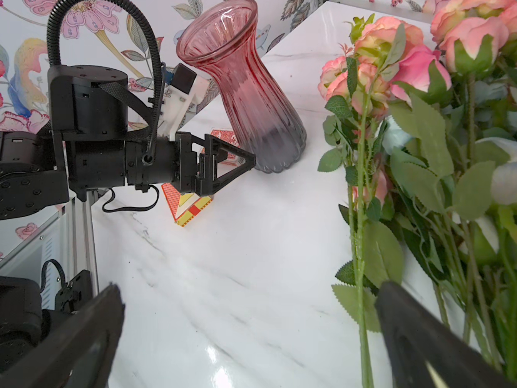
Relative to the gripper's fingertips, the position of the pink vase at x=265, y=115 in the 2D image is higher.
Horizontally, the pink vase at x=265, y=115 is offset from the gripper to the right.
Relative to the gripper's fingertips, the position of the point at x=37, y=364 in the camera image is lower.
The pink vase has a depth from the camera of 33.8 cm.
